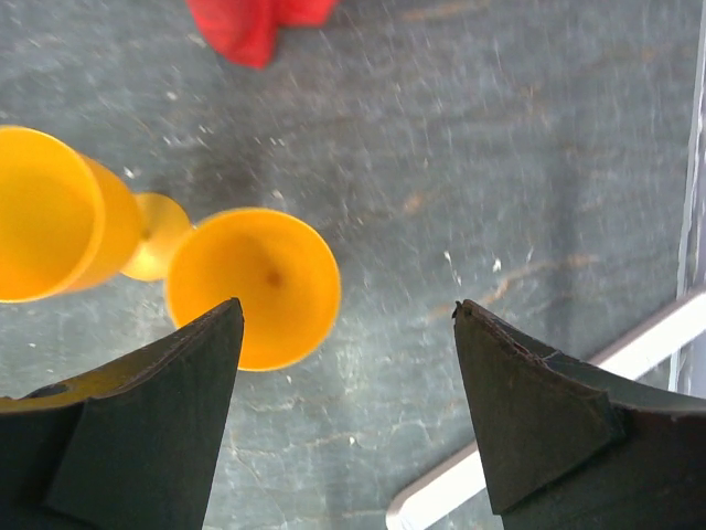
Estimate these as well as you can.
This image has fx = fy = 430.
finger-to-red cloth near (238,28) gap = 0.263 m
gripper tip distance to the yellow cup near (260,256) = 0.161 m
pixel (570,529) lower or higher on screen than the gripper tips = lower
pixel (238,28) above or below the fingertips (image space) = above
